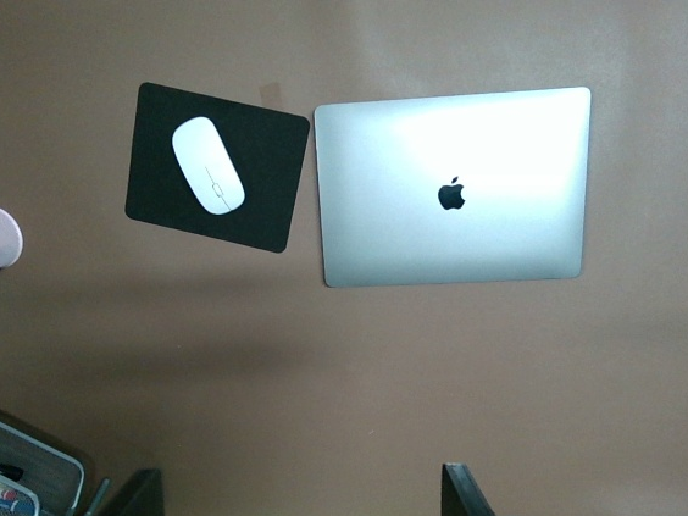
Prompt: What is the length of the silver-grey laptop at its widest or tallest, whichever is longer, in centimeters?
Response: Estimated 30.1 centimetres.

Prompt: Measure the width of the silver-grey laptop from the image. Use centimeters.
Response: Approximately 20.9 centimetres.

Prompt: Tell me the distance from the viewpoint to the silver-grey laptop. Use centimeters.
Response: It's roughly 54.2 centimetres from the lens.

